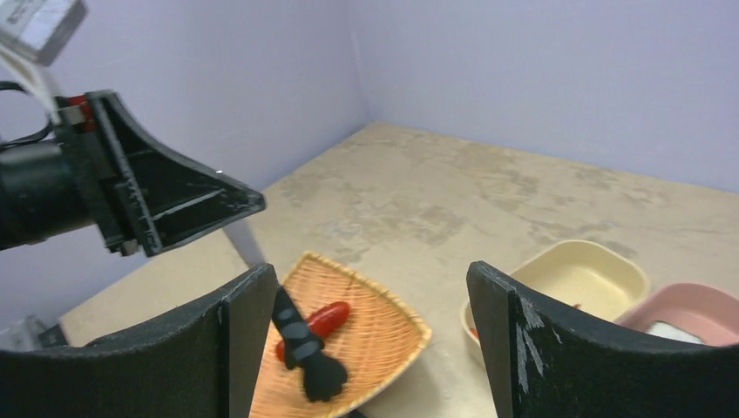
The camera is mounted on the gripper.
For the woven basket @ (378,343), what's the left/right correction for the gripper, in m? Answer in a sentence.

To be in line with the woven basket, the fingertips should slide 0.004 m to the right.

In the direction the gripper is pointing, how far off is the woven basket, in m? Answer in a sentence.

In the pointing direction, the distance still to close between the jaws and the woven basket is 0.090 m.

